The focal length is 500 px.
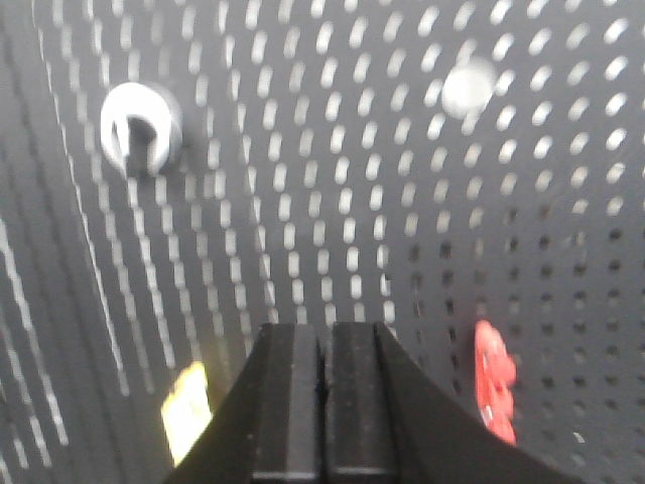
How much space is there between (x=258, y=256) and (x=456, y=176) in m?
0.111

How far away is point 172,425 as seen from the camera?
0.880ft

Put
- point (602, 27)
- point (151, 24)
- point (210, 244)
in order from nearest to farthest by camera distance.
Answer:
point (602, 27) < point (151, 24) < point (210, 244)

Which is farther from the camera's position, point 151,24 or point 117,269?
point 117,269

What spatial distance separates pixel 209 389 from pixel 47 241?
4.88 inches

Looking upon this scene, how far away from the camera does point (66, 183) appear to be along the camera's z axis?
271 mm

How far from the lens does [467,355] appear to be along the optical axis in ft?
0.900

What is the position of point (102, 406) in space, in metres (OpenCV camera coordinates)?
(-0.134, 0.109, 0.307)

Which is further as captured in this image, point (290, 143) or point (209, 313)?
point (209, 313)

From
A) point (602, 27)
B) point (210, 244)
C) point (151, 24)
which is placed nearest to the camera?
point (602, 27)

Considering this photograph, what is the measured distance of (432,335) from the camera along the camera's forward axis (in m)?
0.272

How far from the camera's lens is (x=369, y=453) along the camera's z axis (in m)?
0.073

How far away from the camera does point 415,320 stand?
0.888 feet

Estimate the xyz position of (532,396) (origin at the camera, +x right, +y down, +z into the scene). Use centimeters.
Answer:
(11.4, 9.3, 27.6)

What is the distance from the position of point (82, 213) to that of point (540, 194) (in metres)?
0.239

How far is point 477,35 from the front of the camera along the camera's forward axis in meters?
0.232

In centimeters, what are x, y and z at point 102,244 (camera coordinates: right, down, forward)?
(-12.2, 1.0, 27.8)

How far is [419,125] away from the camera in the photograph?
0.244m

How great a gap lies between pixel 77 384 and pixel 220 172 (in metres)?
0.161

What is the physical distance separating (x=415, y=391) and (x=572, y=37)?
0.681 feet

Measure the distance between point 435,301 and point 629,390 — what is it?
11.4 cm

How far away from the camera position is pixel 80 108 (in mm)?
261
